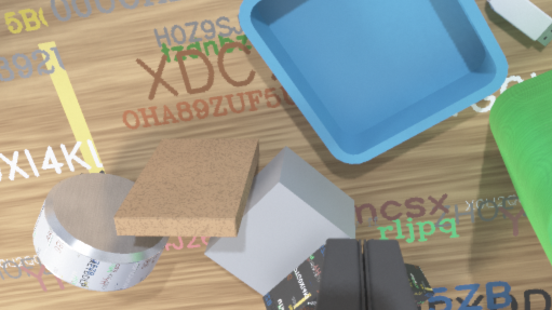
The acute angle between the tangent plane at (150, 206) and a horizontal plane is 90 degrees.
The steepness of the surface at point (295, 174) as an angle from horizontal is 90 degrees.
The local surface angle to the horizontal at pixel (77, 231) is 89 degrees.
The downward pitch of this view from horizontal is 60 degrees.
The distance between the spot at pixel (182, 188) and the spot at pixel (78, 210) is 3 in.
